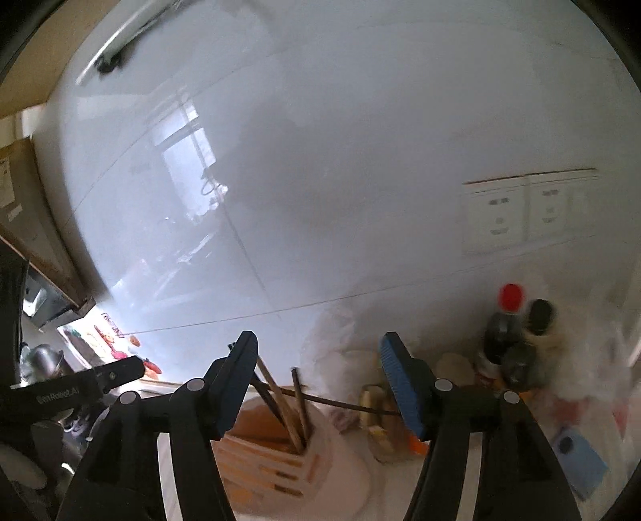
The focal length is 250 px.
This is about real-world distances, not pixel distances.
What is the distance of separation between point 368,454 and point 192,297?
1.202 ft

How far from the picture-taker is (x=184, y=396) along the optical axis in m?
0.06

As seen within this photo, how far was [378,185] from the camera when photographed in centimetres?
22.1

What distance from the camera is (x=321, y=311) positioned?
0.31m

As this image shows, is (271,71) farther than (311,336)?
No

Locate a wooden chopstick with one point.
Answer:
(280, 396)

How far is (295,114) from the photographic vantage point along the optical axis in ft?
0.64

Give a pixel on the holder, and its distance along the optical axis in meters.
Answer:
[344,472], 0.183 meters

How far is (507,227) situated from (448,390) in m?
0.24

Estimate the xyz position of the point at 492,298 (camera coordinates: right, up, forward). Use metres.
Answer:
(0.224, -0.036, 0.266)

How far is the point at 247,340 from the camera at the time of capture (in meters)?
0.10

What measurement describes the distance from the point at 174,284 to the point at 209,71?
29.1 centimetres

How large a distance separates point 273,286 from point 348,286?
9.0cm

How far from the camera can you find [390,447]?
27.0 cm

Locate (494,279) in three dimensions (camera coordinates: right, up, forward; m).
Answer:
(0.215, -0.011, 0.252)

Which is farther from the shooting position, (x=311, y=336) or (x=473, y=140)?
(x=311, y=336)

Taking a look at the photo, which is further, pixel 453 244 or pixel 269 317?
pixel 269 317

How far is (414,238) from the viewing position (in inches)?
9.59

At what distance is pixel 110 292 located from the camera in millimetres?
367
